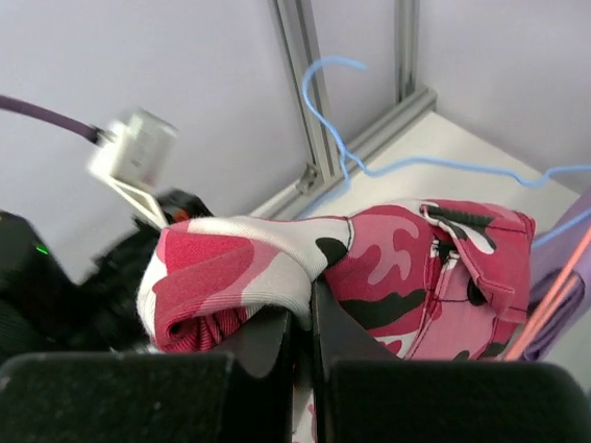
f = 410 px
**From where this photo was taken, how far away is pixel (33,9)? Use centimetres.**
39.8 cm.

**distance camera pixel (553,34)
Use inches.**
21.9 in.

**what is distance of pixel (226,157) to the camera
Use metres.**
0.677 m.

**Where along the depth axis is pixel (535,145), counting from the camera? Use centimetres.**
69.4 cm.

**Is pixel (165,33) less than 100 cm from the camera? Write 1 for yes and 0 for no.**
1

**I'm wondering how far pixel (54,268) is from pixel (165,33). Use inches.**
15.4 in.

